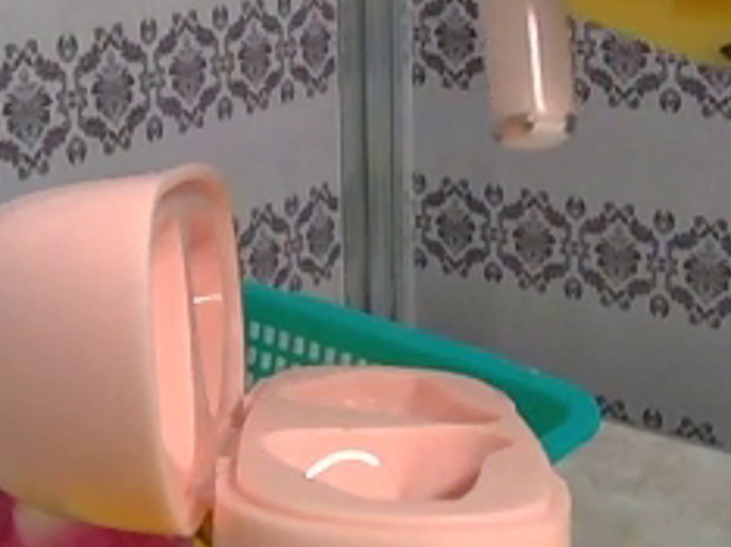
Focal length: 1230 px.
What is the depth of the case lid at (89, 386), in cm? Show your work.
True size ≈ 2.1 cm
Opposite edges: (81, 187), (95, 521)
Apparent size = √((95 - 81)² + (521 - 187)²) = 334 px
Distance from the camera = focal length · true size / apparent size = 1230 · 2.1 / 334 = 7.7 cm
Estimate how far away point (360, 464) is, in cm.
7.7
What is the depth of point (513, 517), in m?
0.064
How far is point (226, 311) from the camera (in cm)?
9.4
